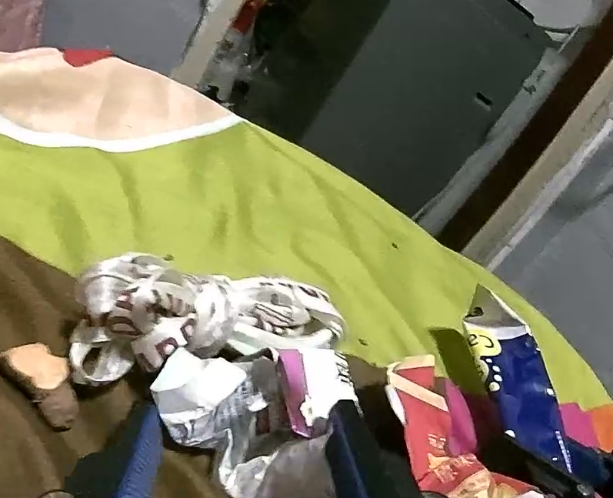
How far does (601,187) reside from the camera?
2.908ft

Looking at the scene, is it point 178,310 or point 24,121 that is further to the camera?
point 24,121

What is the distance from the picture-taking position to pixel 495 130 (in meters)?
1.234

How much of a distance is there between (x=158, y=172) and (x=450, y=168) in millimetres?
1183

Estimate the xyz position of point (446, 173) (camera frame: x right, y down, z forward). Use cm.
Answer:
(39.8, -21.6, 128.6)

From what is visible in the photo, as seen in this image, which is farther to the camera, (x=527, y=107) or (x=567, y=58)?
(x=527, y=107)

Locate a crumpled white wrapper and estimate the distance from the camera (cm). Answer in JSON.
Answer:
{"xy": [237, 412], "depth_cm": 11.4}

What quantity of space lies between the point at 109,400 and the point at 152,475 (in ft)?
0.116

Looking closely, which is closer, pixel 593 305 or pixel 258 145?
pixel 258 145

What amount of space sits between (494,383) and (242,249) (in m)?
0.135

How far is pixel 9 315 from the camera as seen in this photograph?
0.377 ft

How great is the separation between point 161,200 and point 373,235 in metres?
0.145

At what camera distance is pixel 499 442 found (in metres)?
0.174

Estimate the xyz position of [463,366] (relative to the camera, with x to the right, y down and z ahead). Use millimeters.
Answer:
(88, 62, 245)

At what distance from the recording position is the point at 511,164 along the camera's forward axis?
96.9 cm

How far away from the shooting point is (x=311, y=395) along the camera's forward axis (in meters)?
0.113

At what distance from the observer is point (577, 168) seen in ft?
2.832

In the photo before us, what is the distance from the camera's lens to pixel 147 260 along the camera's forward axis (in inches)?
4.89
